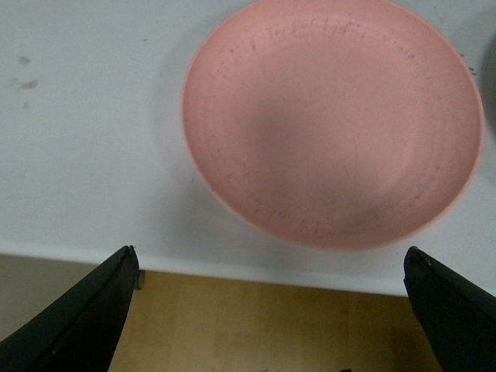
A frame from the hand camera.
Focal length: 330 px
[request] What's the distance from the claw tips to the pink plate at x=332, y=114 (mm)? Digits only.
[reply] 201
